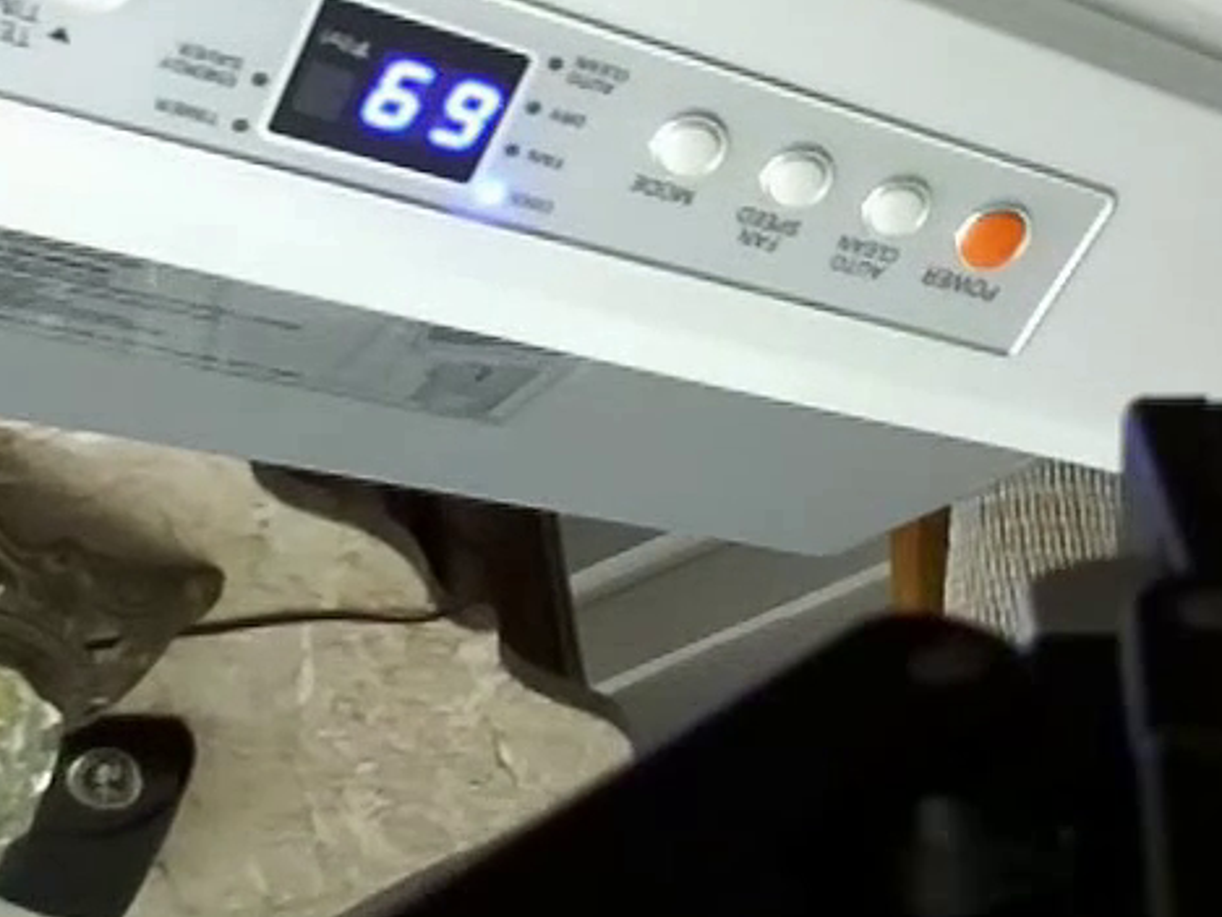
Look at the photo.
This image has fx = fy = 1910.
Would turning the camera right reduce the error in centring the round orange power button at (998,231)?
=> yes
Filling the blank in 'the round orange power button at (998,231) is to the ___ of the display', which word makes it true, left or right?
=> right
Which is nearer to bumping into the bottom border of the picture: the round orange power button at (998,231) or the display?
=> the round orange power button
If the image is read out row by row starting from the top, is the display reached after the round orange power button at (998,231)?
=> no
